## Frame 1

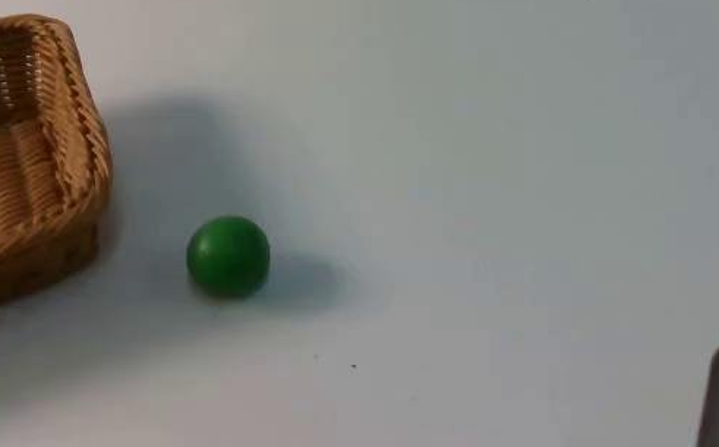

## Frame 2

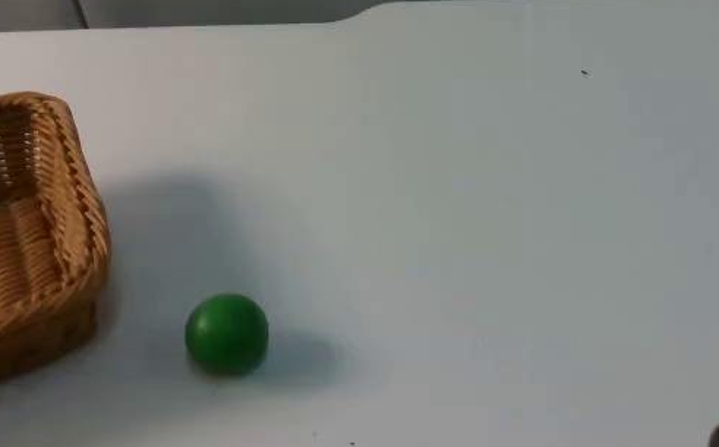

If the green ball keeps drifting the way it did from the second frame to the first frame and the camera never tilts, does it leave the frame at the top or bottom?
top
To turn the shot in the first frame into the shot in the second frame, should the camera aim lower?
no
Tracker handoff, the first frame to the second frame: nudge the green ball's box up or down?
down
